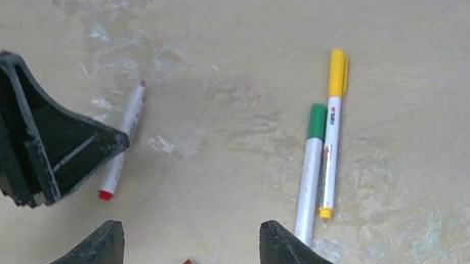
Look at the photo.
Query: I need to center on the yellow-ended pen at pixel (339,61). Shift left or right?
Result: Right, as far as I can tell.
Query: Along the approach direction, how far is the yellow-ended pen at pixel (339,61) past the fingertips? Round it.
Result: 22 cm forward.
